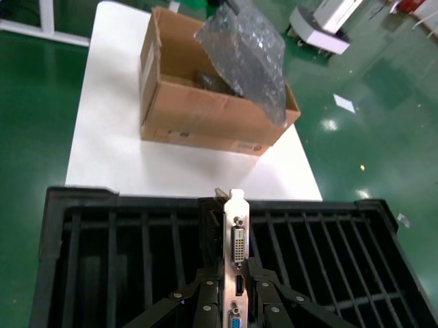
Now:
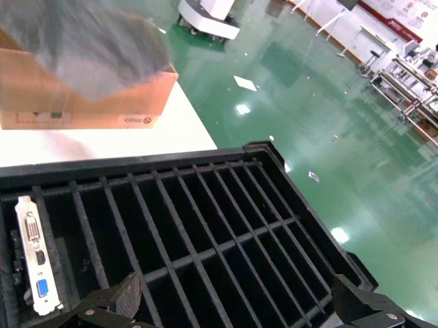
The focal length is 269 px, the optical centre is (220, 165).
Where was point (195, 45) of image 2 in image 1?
[298, 57]
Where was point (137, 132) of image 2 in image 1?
[245, 158]
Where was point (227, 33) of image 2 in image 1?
[335, 47]
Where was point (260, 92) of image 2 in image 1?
[357, 114]
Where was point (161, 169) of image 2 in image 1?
[274, 213]
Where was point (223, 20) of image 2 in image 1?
[334, 34]
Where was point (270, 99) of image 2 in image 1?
[369, 124]
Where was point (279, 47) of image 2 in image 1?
[388, 65]
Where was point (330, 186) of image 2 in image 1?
[421, 236]
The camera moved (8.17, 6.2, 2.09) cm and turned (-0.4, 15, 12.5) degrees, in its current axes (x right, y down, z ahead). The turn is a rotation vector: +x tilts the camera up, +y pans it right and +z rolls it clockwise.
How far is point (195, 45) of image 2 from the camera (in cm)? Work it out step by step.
Same point in image 1: (298, 57)
Lens distortion: small
Without the rotation = (298, 57) rotated by (0.4, -15, -12.5) degrees = (202, 52)
Shift in x = 202 - 195 = 7 px, too small to triangulate
Depth ≈ 295.5 cm
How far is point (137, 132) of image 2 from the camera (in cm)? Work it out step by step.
Same point in image 1: (245, 158)
Lens distortion: small
Without the rotation = (245, 158) rotated by (0.4, -15, -12.5) degrees = (172, 158)
Shift in x = 172 - 137 = 35 px
Pixels from centre = 172 - 220 = -48 px
Depth = (focal length × move right - pixels from centre × move ahead) / shift = (269 × 8.17 - (-48) × 2.09) / 35 = (2197.73 - (-100.32)) / 35 = 2298.05 / 35 = 65.7 cm
